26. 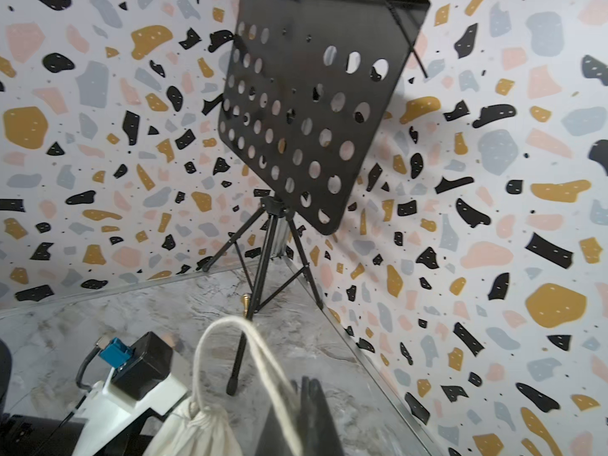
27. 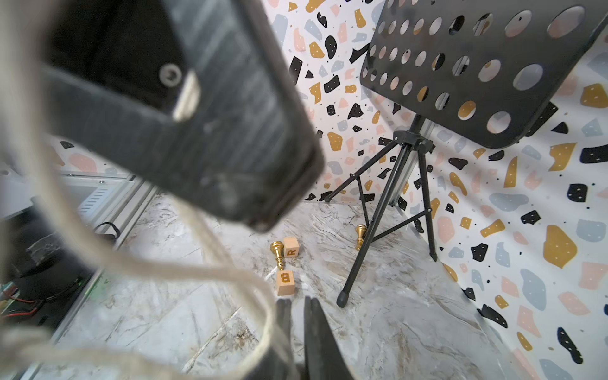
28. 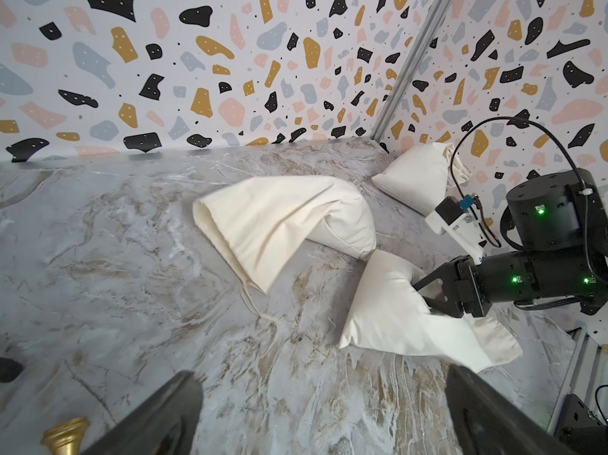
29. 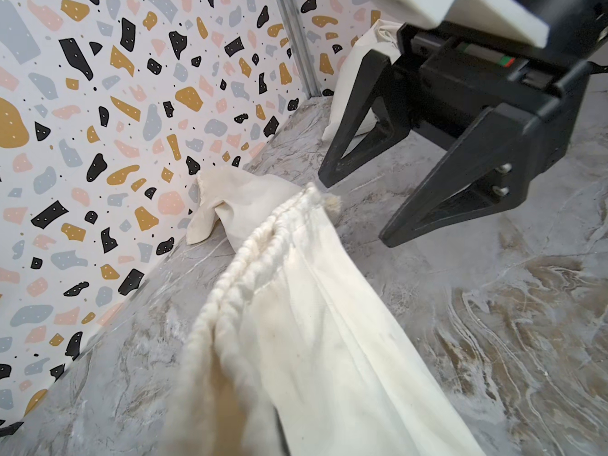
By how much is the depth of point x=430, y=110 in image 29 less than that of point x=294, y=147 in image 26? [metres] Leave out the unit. 0.198
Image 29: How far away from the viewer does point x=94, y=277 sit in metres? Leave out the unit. 0.515
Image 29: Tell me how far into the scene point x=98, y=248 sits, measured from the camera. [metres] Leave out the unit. 0.512
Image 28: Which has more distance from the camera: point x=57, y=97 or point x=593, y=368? point x=593, y=368
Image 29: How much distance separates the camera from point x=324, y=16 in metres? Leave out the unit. 0.738
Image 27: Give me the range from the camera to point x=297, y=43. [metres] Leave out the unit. 0.491
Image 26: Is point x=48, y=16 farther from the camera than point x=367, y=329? no
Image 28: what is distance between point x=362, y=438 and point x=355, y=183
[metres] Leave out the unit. 0.482
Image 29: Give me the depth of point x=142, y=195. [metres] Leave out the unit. 0.565
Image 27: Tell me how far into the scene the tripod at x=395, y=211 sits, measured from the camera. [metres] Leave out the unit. 0.671
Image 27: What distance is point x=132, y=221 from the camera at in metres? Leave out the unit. 0.471
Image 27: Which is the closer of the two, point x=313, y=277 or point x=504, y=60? point x=504, y=60
